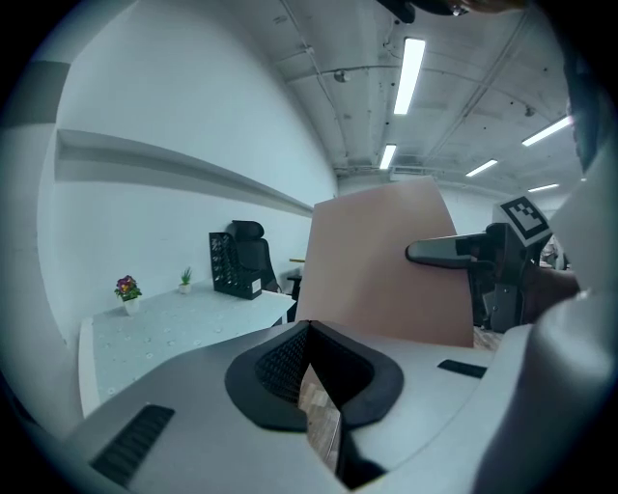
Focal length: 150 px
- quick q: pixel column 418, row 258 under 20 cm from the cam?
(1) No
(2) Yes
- 2
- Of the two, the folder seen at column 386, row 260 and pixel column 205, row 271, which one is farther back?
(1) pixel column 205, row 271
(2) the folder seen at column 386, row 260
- 1
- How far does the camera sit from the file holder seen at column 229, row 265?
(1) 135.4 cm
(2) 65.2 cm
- 2
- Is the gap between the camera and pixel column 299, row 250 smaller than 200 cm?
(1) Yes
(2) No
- 2
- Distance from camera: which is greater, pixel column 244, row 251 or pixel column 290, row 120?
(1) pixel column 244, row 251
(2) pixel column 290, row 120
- 2
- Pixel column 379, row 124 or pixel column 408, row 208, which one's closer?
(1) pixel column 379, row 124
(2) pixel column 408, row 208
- 2
